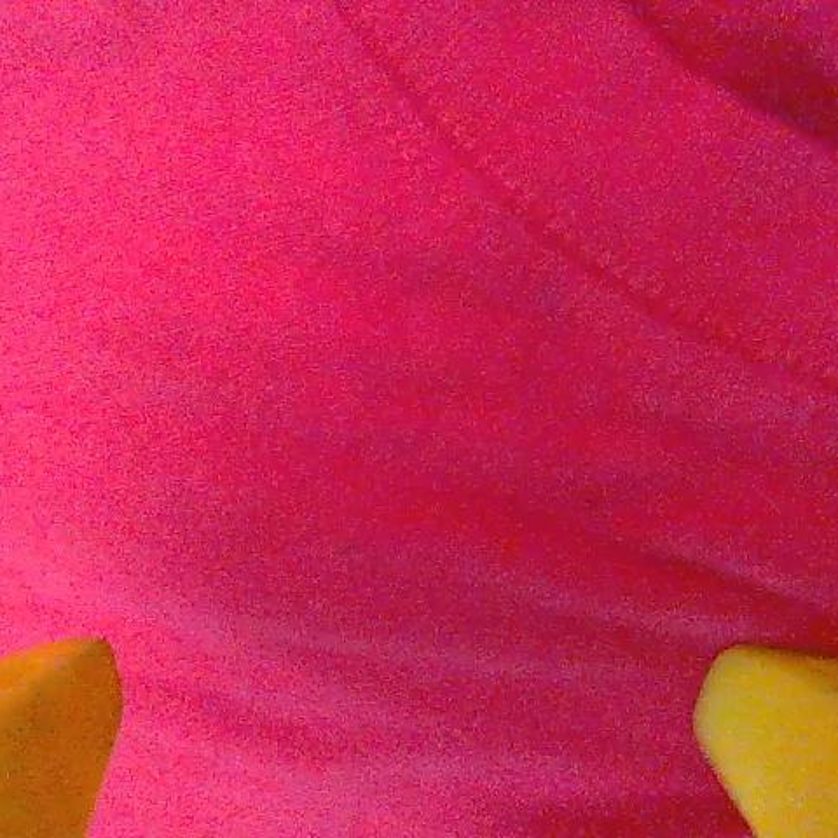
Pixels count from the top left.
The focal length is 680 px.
TCP correction for the red cloth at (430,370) (inches; positive means right and up) = [+0.0, +1.6]
the red cloth along-axis offset from fingertips (inches) = 0.4
